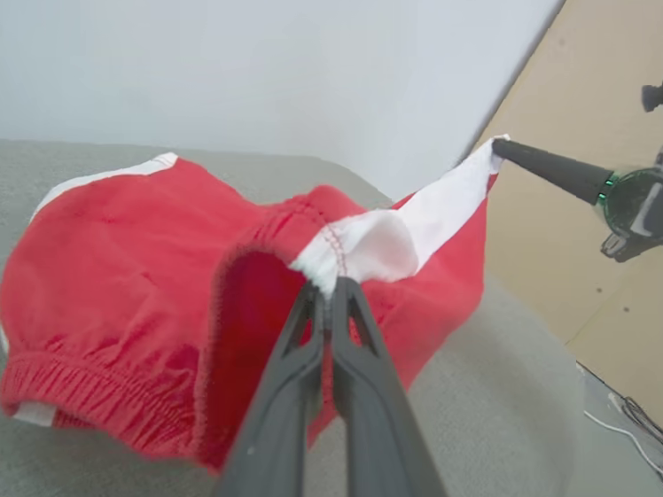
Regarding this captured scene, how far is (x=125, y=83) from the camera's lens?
1.829 ft

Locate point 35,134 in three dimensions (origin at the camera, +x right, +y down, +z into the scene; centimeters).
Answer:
(-34.9, -13.5, 50.9)

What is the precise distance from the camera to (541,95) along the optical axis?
126.1 cm

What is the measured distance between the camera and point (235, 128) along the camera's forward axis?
726mm

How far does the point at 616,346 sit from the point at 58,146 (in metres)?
1.318

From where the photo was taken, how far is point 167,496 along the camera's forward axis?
18.3 centimetres

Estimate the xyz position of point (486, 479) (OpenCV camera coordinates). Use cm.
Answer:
(11.3, 16.7, 29.8)

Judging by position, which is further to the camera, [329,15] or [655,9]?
[655,9]

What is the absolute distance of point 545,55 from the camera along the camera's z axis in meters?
1.241

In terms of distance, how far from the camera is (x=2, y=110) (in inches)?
18.64

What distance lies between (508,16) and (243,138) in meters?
0.803

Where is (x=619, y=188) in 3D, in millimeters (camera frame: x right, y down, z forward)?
(194, -40, 292)

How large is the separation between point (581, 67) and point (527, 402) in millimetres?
1125

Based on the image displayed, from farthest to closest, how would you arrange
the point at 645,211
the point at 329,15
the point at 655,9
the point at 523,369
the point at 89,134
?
the point at 655,9 → the point at 329,15 → the point at 89,134 → the point at 523,369 → the point at 645,211

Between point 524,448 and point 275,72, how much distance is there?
635 millimetres

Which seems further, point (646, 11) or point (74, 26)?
point (646, 11)

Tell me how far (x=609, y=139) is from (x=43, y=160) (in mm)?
1269

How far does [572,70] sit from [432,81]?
0.461 metres

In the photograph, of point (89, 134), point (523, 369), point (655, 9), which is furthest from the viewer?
point (655, 9)

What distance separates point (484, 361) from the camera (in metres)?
0.434

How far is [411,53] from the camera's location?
3.073 ft

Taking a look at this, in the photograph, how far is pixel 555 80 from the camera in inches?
48.65

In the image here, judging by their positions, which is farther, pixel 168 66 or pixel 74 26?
pixel 168 66
